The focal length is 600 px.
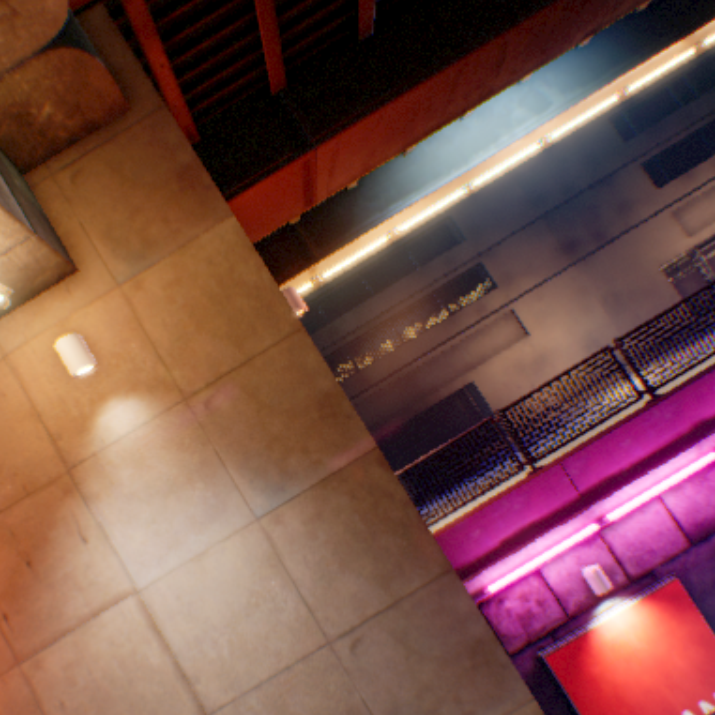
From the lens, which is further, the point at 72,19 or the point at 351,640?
the point at 72,19

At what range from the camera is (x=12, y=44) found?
5.59 meters

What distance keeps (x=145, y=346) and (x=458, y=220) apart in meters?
29.2

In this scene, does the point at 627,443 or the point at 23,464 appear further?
the point at 627,443

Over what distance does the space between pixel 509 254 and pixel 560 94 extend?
54.1 feet

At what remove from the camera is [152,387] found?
6385mm

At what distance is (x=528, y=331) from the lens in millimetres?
32825

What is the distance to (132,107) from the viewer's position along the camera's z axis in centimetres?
701

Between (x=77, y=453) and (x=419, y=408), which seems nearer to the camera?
(x=77, y=453)

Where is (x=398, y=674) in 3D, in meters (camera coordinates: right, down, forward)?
(0.42, 3.30, 5.93)

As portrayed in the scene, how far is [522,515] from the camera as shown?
1054 cm

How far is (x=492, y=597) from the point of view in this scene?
33.4ft

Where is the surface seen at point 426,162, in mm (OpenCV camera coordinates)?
(1683, -4953, 16854)

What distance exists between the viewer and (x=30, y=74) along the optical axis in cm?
605

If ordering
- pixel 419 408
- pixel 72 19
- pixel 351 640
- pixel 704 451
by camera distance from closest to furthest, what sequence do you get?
pixel 351 640, pixel 72 19, pixel 704 451, pixel 419 408

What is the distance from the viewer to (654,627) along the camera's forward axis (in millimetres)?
10134

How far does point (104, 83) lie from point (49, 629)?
232 inches

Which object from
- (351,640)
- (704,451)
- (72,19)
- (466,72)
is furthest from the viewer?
(466,72)

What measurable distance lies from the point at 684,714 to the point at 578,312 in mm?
25280

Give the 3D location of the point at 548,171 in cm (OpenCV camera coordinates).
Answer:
(978, -943, 3462)

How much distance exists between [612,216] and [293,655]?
109 feet

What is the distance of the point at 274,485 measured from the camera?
20.5ft

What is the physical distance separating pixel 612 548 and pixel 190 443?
7782mm
